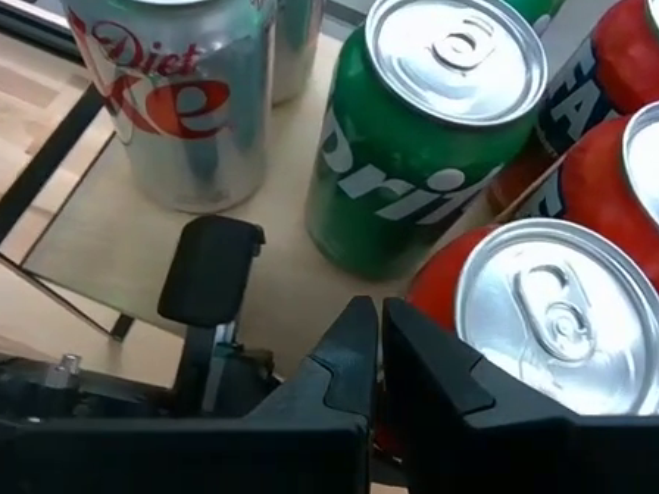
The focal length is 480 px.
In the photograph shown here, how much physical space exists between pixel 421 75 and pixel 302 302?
126 mm

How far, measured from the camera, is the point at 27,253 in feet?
0.698

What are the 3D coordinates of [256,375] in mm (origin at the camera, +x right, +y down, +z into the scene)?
(-26, 46, 171)

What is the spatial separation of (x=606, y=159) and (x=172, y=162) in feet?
0.492

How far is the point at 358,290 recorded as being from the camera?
23.0 centimetres

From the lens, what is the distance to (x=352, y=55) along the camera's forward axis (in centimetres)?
13.8

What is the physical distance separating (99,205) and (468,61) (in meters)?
0.180

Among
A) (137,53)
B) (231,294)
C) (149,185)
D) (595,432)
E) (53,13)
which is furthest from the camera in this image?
(53,13)

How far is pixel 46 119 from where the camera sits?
1.319 feet

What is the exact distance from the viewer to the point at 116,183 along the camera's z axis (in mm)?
233

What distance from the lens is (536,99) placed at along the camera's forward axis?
13.0 cm

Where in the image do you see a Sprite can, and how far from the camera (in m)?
[427, 119], 0.127 m

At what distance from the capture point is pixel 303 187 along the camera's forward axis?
0.247 meters

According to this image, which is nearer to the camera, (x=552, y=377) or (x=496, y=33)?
(x=552, y=377)

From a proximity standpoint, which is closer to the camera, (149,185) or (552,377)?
(552,377)

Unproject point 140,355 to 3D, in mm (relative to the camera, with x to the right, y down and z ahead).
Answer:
(-134, 77, 344)

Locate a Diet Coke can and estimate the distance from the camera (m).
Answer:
(177,88), 0.147 m

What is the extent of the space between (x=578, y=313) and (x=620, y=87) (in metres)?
0.101

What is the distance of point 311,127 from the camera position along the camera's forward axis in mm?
261
